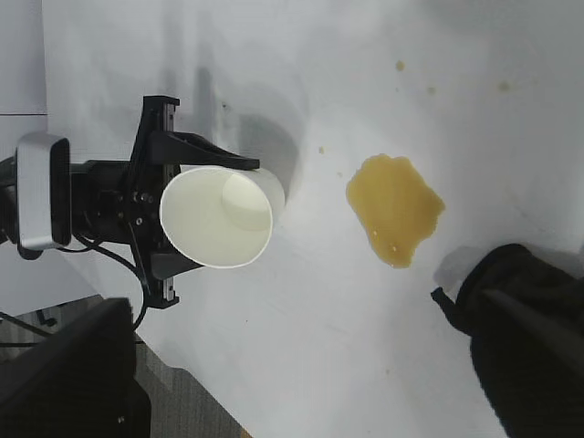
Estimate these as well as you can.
Input: The stain at column 398, row 210: how wide?
Output: 0.063 meters
Input: Work out how far the stain at column 398, row 210 is from the camera's viewpoint.
Output: 0.301 meters
